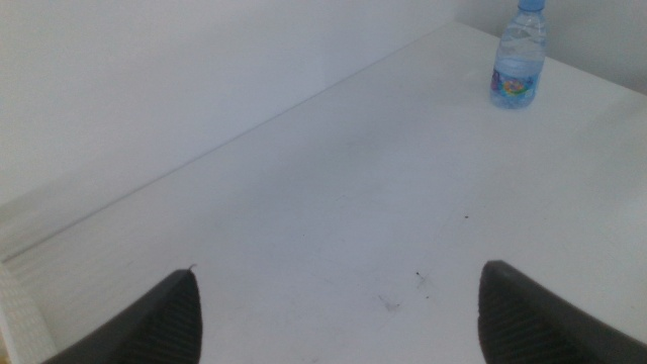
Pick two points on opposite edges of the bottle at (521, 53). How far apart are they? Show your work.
True size ≈ 6.1 cm
Endpoints: (498, 49), (543, 57)
Size in pixels = sqrt((543 - 498)^2 + (57 - 49)^2) = 46 px
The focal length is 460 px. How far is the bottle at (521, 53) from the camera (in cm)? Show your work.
Depth = focal length * true size / size in pixels = 460 * 6.1 / 46 = 61.0 cm
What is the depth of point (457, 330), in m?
0.458
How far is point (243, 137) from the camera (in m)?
0.706
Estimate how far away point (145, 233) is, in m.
0.596
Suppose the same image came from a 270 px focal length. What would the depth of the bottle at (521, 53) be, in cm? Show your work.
Depth = focal length * true size / size in pixels = 270 * 6.1 / 46 = 35.8 cm
